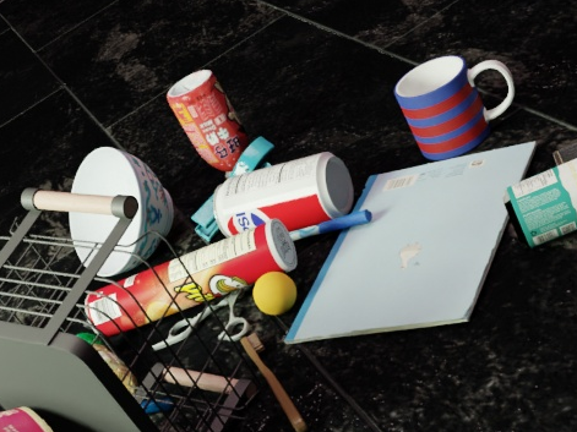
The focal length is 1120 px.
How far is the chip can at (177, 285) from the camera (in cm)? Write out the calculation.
Opposite edges: (89, 320), (293, 240)
Physical size across the line of sight ≈ 21.4 cm
Size in pixels = √((293 − 89)² + (320 − 240)²) = 219 px
Depth = focal length × physical size ÷ size in pixels = 1120 × 21.4 ÷ 219 = 109.4 cm
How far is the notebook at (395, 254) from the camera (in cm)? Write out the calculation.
Opposite edges: (286, 339), (535, 144)
Physical size across the line of sight ≈ 29.0 cm
Size in pixels = √((535 − 286)² + (339 − 144)²) = 316 px
Depth = focal length × physical size ÷ size in pixels = 1120 × 29.0 ÷ 316 = 102.8 cm
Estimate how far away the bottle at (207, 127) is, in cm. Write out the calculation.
Opposite edges: (182, 77), (235, 166)
Physical size across the line of sight ≈ 11.7 cm
Size in pixels = √((235 − 182)² + (166 − 77)²) = 104 px
Depth = focal length × physical size ÷ size in pixels = 1120 × 11.7 ÷ 104 = 126.0 cm
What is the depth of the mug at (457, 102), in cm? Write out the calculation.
Opposite edges: (394, 94), (514, 94)
Physical size across the line of sight ≈ 11.9 cm
Size in pixels = 514 − 394 = 120 px
Depth = focal length × physical size ÷ size in pixels = 1120 × 11.9 ÷ 120 = 111.1 cm
